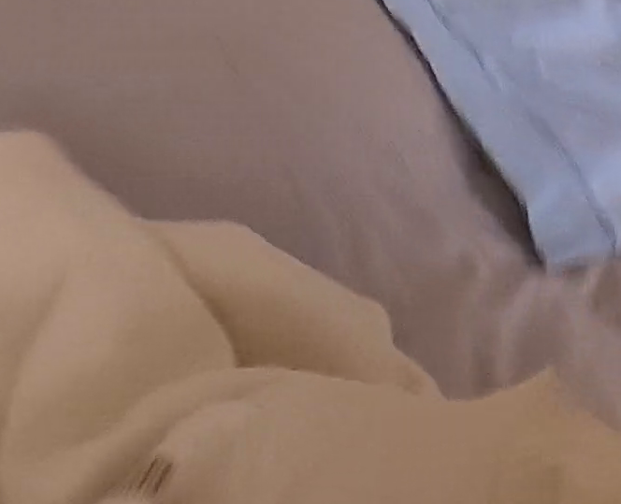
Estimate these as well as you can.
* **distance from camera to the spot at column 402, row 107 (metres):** 0.392
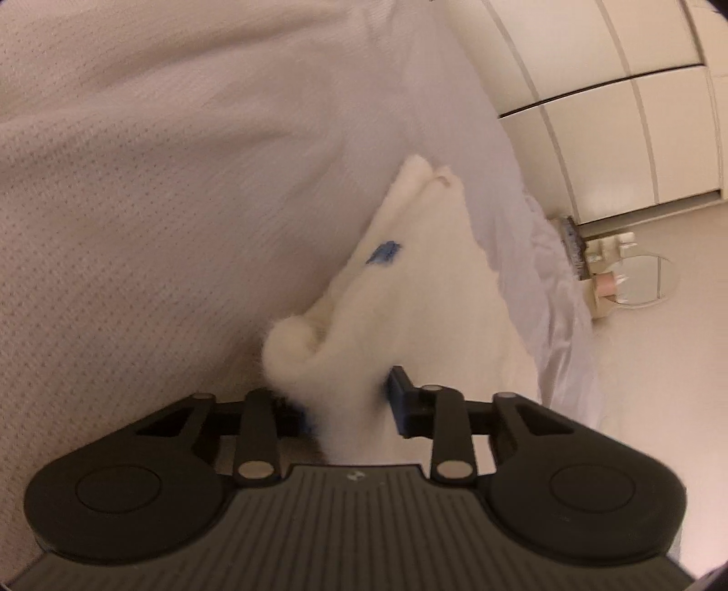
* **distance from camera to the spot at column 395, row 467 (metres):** 0.063
